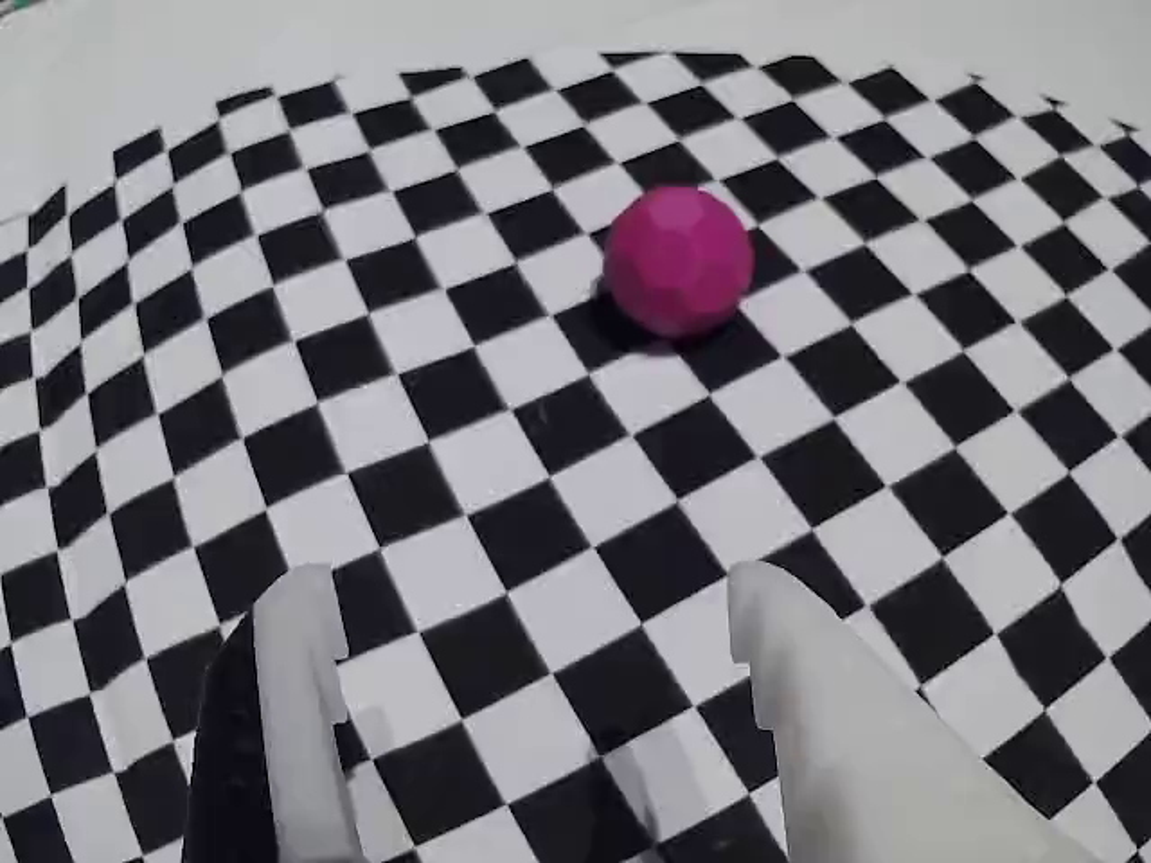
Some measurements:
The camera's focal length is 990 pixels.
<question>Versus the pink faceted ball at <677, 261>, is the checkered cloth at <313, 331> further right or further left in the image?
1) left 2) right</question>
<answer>1)</answer>
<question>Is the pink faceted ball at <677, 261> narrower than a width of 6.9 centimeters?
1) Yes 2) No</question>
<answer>1)</answer>
